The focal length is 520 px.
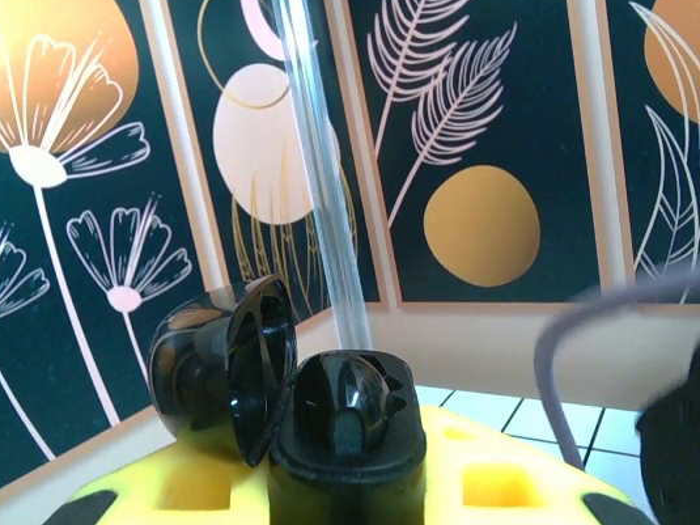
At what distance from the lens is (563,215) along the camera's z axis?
69.2 cm

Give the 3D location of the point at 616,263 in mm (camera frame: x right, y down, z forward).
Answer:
(344, 1, 669)

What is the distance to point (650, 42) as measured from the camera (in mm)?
585

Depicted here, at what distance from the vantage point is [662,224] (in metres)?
0.628

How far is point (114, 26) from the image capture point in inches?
23.60

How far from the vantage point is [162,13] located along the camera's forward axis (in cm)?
65.3

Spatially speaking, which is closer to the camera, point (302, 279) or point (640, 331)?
point (640, 331)

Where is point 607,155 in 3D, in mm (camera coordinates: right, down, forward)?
(321, -134, 642)

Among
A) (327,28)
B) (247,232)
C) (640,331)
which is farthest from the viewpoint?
(327,28)

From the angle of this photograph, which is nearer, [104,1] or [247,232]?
[104,1]

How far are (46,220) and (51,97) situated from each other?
13.3 centimetres

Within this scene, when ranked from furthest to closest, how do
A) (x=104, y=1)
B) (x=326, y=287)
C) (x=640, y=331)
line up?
1. (x=326, y=287)
2. (x=640, y=331)
3. (x=104, y=1)

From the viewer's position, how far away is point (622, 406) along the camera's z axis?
0.703 metres

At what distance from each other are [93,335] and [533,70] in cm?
62.5

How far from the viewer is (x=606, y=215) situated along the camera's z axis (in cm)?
66.2

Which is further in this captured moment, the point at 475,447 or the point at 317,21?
the point at 317,21

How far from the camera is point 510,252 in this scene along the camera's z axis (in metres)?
0.746

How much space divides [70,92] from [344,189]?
44.5cm

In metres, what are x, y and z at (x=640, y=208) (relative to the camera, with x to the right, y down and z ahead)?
(0.358, -0.066, 0.638)

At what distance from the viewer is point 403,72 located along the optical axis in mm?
765

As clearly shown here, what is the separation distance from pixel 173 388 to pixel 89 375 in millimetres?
567

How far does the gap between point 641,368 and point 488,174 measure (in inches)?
12.80

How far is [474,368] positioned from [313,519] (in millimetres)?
797
